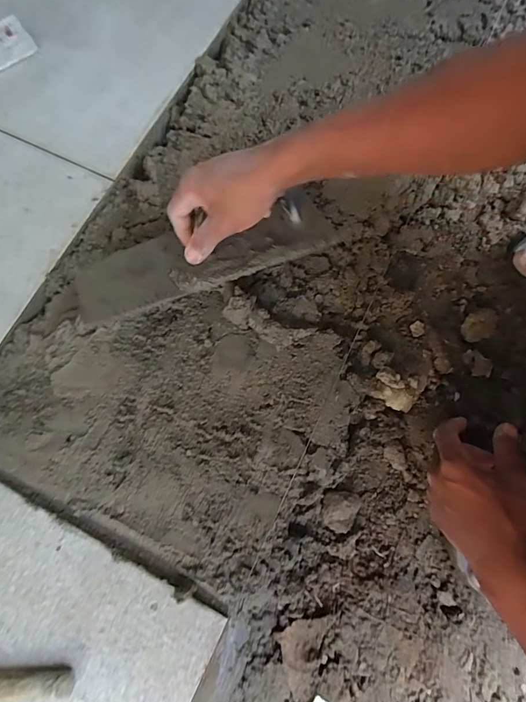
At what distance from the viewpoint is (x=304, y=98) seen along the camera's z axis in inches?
21.14

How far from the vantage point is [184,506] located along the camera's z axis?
1.415ft

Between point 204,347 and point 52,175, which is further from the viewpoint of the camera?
point 52,175

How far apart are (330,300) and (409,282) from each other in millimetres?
129

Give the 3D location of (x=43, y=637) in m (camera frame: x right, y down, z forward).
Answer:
(-0.230, 0.297, 0.407)

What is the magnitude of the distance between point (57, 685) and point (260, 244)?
0.49 m

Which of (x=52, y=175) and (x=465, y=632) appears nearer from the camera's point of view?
(x=465, y=632)

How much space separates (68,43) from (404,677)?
1.03 meters

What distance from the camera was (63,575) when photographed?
1.369 ft

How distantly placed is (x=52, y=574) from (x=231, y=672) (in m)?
0.22

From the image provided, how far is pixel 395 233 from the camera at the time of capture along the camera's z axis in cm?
52.4

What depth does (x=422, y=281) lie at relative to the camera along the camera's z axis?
1.724 ft

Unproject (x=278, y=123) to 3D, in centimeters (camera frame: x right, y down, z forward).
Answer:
(2.3, -34.0, 52.3)

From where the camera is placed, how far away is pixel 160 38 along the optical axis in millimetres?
585

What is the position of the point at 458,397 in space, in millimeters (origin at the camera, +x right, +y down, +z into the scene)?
(269, 61, 501)

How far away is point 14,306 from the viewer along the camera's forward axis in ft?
1.61

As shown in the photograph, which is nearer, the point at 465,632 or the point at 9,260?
the point at 465,632

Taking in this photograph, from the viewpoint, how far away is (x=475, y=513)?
336 millimetres

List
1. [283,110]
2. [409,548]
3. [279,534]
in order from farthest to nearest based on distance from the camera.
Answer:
[283,110]
[409,548]
[279,534]

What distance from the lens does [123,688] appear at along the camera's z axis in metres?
0.39

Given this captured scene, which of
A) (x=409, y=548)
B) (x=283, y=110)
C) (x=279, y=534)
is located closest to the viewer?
(x=279, y=534)

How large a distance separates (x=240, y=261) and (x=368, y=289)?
0.654ft

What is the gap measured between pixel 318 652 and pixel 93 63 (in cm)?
89.8
